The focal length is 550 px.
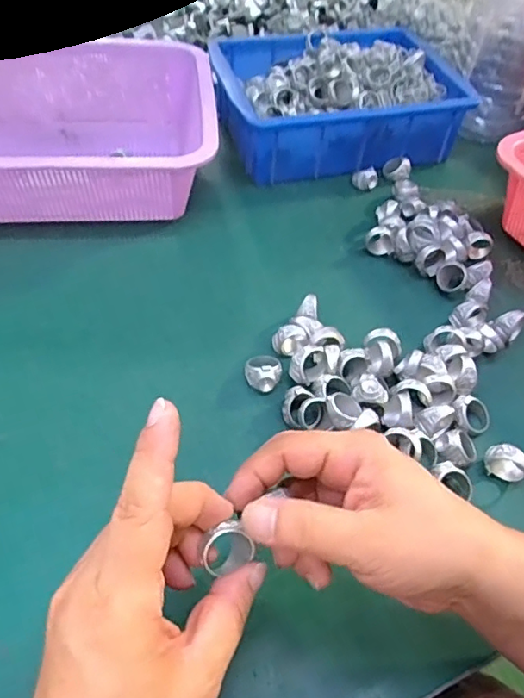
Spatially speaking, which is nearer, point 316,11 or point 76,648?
point 76,648

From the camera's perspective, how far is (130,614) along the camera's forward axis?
0.184 m

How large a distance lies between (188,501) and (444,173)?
1.577 ft

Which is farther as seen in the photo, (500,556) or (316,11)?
(316,11)

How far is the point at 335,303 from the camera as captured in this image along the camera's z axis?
0.451 m

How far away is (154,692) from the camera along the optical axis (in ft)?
0.616

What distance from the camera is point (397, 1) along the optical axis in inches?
24.59

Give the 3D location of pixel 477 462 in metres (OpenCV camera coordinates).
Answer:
(0.142, 0.075, 0.360)

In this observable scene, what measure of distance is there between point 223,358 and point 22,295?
171mm

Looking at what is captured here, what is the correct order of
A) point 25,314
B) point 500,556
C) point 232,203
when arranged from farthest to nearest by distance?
point 232,203 → point 25,314 → point 500,556

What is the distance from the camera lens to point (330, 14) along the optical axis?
2.229ft

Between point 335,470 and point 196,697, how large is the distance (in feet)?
0.343

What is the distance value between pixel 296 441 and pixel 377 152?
0.394m

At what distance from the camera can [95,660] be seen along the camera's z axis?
18.1 centimetres

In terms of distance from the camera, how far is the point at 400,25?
0.624 metres

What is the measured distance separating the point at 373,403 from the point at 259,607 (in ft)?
0.471

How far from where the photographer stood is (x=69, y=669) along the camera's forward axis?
0.184 metres

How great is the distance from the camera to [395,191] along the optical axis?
1.725 ft

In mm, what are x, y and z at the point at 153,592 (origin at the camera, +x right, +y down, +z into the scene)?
(-38, 85, 190)

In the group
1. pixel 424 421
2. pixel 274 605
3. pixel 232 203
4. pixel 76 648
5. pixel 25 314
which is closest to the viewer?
pixel 76 648

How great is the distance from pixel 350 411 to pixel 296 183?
0.912 ft

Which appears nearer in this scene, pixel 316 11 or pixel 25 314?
pixel 25 314

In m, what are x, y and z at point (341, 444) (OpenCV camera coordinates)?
(0.036, 0.044, 0.250)
